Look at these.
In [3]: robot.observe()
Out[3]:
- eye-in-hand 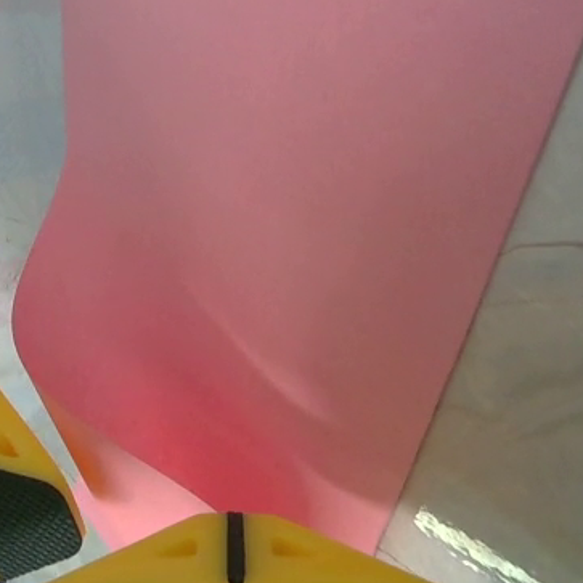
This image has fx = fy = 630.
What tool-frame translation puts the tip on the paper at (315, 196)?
right 0.4 inches, then up 1.9 inches, then forward 0.8 inches
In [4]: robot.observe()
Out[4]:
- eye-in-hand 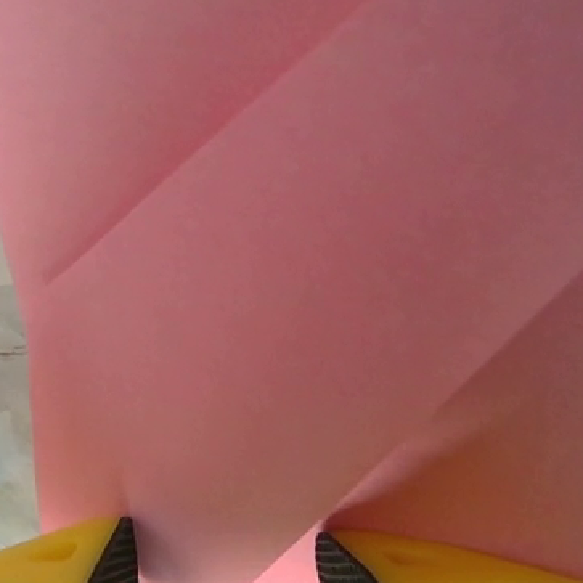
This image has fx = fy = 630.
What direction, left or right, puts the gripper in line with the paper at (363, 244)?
right
